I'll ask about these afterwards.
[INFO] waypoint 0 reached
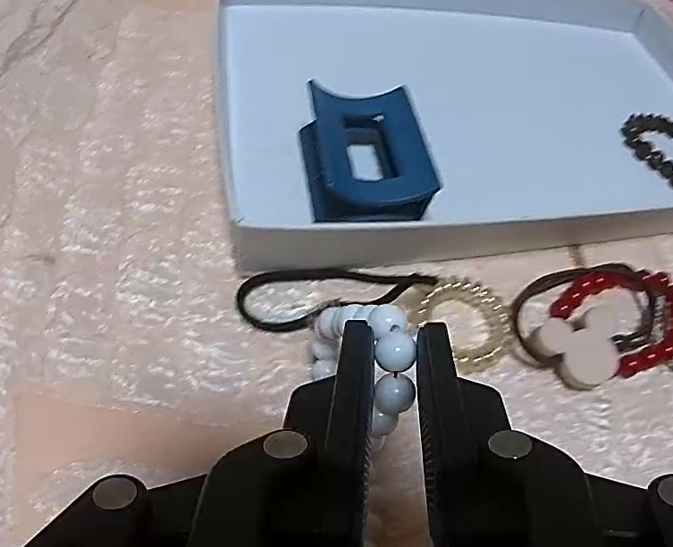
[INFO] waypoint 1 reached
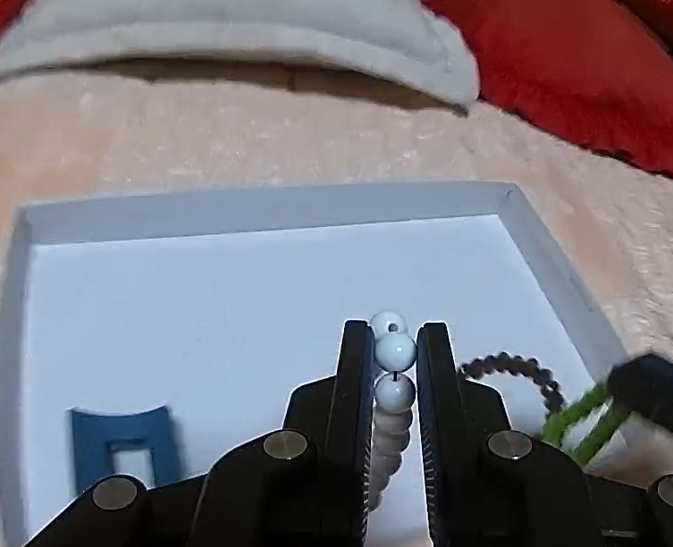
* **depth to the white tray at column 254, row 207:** 34 cm.
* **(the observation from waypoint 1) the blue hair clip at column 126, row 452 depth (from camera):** 24 cm.
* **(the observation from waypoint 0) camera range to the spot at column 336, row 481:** 7 cm.
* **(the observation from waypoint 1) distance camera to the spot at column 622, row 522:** 6 cm.
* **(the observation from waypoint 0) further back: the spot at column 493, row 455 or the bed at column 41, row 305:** The bed at column 41, row 305.
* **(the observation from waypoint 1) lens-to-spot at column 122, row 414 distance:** 23 cm.
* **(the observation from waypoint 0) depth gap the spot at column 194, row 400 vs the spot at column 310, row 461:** 11 cm.
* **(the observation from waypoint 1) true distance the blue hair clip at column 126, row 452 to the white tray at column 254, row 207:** 17 cm.
